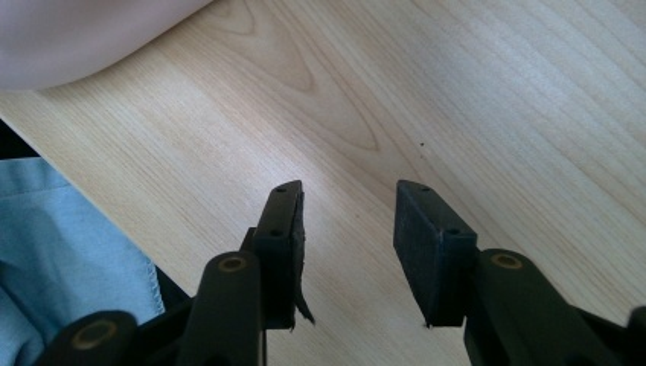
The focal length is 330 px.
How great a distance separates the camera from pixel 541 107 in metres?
0.14

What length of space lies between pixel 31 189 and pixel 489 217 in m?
0.30

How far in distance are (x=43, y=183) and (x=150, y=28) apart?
0.19 metres

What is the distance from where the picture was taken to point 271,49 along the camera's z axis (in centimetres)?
14.6

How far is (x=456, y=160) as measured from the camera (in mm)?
145

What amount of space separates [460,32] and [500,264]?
10.7cm

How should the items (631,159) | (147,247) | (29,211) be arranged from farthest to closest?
(29,211) > (147,247) > (631,159)

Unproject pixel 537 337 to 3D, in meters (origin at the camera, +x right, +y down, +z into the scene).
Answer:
(0.032, 0.023, 0.049)

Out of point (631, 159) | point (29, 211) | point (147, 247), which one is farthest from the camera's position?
point (29, 211)

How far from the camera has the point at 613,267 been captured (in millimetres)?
144

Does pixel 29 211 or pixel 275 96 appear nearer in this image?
pixel 275 96

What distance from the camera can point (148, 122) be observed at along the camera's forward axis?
0.513 feet

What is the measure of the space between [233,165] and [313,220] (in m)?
0.04

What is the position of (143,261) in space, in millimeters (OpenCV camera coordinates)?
(-132, 58, 244)

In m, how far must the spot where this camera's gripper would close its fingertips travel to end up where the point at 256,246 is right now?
0.05

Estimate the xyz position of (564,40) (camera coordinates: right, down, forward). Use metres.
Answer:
(0.099, -0.058, 0.134)

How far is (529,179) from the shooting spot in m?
0.14

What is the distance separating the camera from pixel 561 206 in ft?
0.47

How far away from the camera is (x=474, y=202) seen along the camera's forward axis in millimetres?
146

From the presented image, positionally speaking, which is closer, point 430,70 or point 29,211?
point 430,70

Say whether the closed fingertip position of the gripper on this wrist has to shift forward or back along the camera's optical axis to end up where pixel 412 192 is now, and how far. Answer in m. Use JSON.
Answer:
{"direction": "back", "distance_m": 0.019}

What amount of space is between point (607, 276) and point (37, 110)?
0.908ft

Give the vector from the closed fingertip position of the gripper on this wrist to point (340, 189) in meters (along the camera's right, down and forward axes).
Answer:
(-0.001, -0.003, 0.039)

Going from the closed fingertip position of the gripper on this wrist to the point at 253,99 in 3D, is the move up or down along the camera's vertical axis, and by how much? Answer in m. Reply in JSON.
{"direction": "up", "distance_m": 0.044}

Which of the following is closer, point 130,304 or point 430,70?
point 430,70

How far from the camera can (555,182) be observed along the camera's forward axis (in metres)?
0.14

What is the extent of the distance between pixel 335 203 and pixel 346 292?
43 mm
